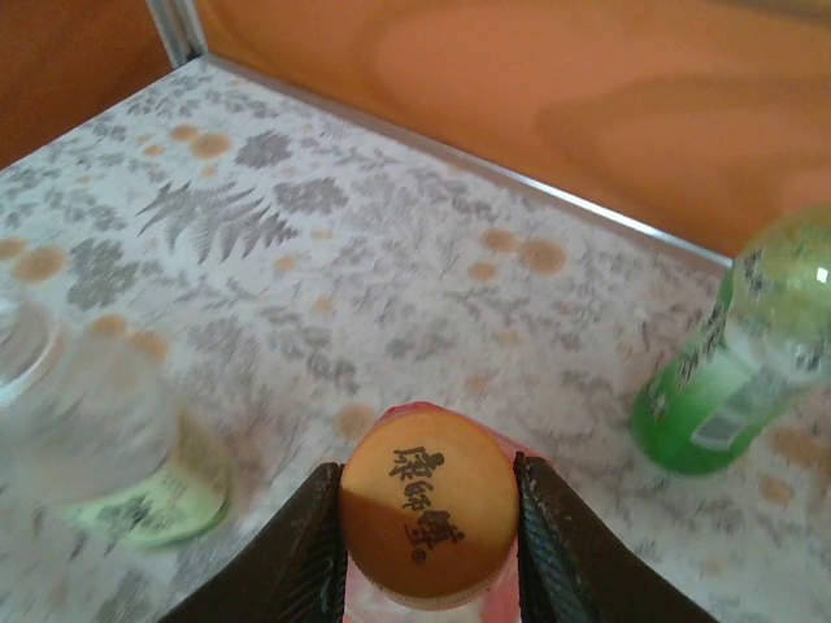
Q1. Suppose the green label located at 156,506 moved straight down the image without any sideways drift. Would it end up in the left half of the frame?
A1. yes

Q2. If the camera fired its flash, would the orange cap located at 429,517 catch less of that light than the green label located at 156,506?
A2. no

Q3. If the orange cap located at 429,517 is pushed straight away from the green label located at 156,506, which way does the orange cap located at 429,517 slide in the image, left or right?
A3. right

